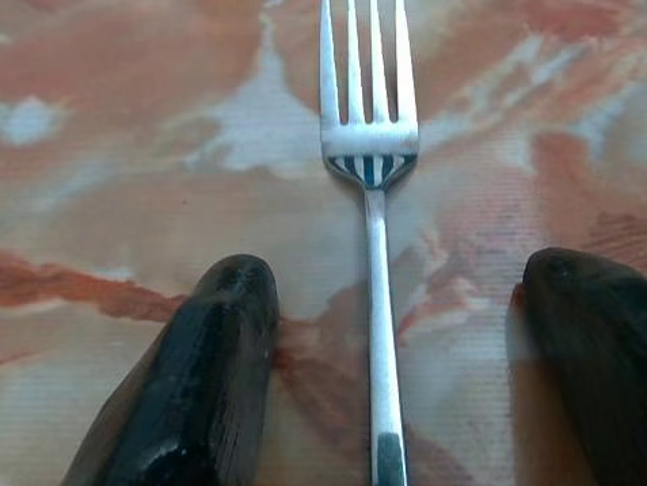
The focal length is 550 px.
Question: Where along the depth axis is the spot at pixel <608, 249>, counting from the camera, in cm? Roughly is fine. Number only.
Answer: 11

Question: What's the camera's distance to the silver fork seen at <372, 254>, in cm? Roughly is fine. Number only.
Answer: 11

Question: For this photo, is the spot at pixel <644, 331> or the spot at pixel <91, 126> closer to the camera?
Answer: spot at pixel <644, 331>

Question: The spot at pixel <368, 207> and the spot at pixel <182, 333>: which one is nearer to the camera?
Answer: spot at pixel <182, 333>

Question: distance from camera to the spot at pixel <210, 249>, in cm? Roughly is fine. Number only.
Answer: 12

Question: depth from camera for the spot at pixel <96, 49>
Answer in cm. Roughly is fine. Number only.
Answer: 17

Question: I need the actual distance from the spot at pixel <644, 331> to the silver fork seen at <372, 254>, not the on-screen one. Answer in cm. Roughly is fine. Number only.
Answer: 6

